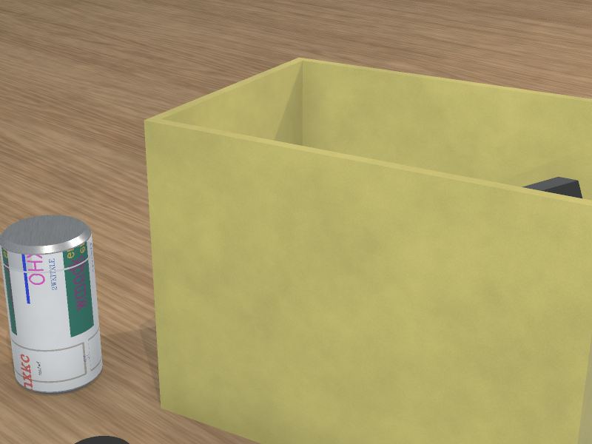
- How far back from the lens is the can located at column 52, row 303? Reply in plain English.
- Its depth is about 72.7 cm.
- Less than 29 cm between the lens and the point at column 215, row 419? True or false?
- False
- How far into the scene is the point at column 236, row 307, counting from the camera? Reply in plain English.
- 67.2 cm.
- Please determine whether the point at column 365, row 61 is closer to the camera than the point at column 473, row 334. True or false?
- False
- So how far away from us is the point at column 473, row 103 in this picture? Reply in plain English.
- 74.5 cm, roughly.
